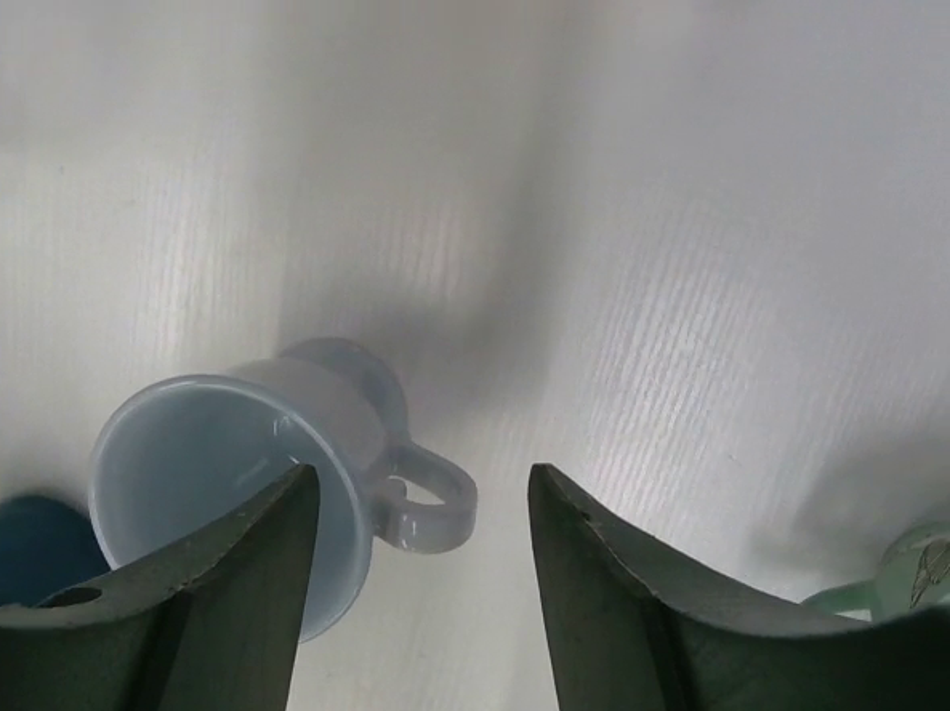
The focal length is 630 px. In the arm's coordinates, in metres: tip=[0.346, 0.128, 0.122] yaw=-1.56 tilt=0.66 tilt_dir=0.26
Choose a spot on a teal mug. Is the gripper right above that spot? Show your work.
Teal mug: at (912, 580)
Where the gripper would land: (474, 380)
Offset right in the picture ≈ 0.149 m
Offset up in the picture ≈ -0.052 m
Picture right, in the arm's axes = (cos(yaw), sin(yaw)) = (cos(-1.56), sin(-1.56)) = (0.011, -1.000)
Picture up, in the arm's axes = (-sin(yaw), cos(yaw)) = (1.000, 0.011)
Move = offset right × picture right + offset up × picture up = 0.149 × (0.011, -1.000) + (-0.052) × (1.000, 0.011) = (-0.050, -0.150) m
New position = tip + move = (0.346, 0.128) + (-0.050, -0.150) = (0.296, -0.022) m
Distance to move = √((-0.050)² + (-0.150)²) = 0.158 m
Lined up (within 0.02 m)? 0.158 ≥ 0.02, so no
